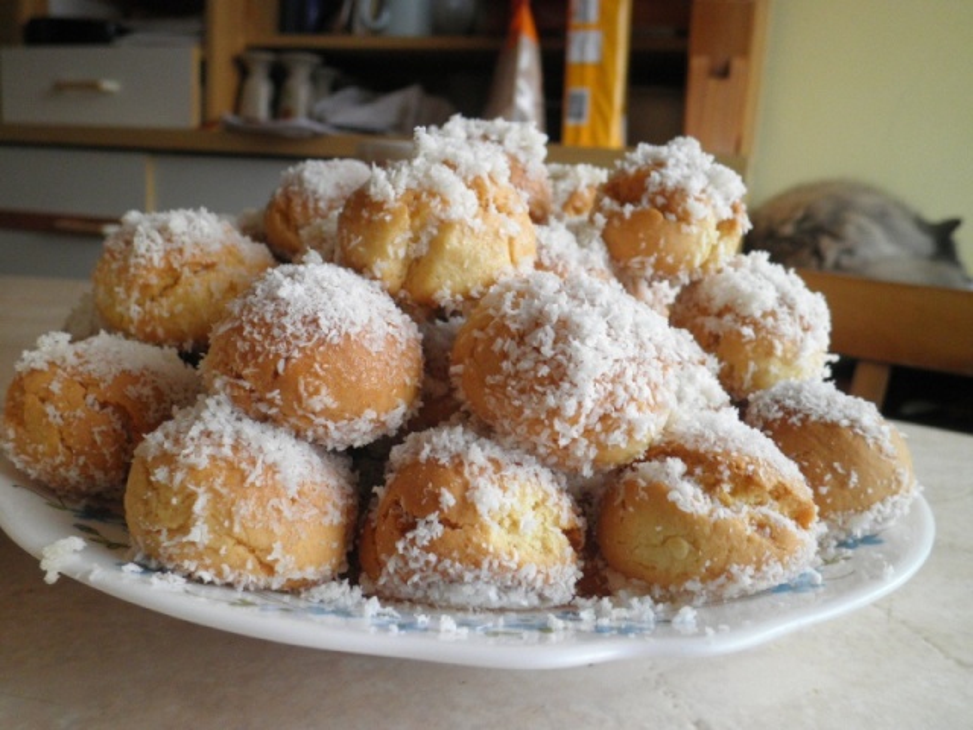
Say the depth of the small container on shelf at 256,85.

1.55 m

What is the distance between the camera and the sleeping grey cat at 856,234?

1.52 m

